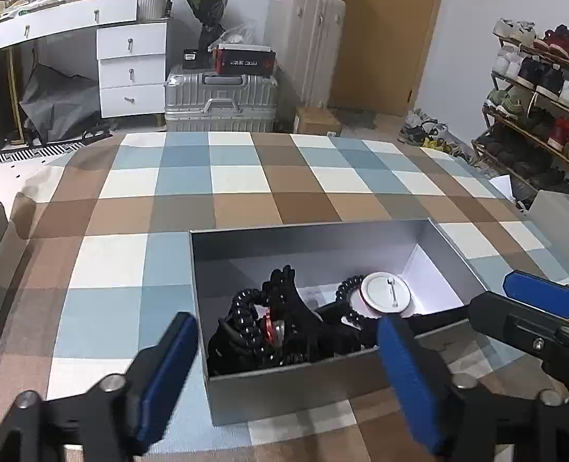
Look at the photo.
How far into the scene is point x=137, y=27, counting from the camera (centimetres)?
114.2 centimetres

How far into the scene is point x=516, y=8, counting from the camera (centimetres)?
114.9 centimetres

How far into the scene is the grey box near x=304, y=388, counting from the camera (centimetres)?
14.7 centimetres

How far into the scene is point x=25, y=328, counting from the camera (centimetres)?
17.4 centimetres

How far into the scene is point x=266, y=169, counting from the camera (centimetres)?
40.1 centimetres

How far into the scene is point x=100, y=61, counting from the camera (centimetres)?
119.5 centimetres

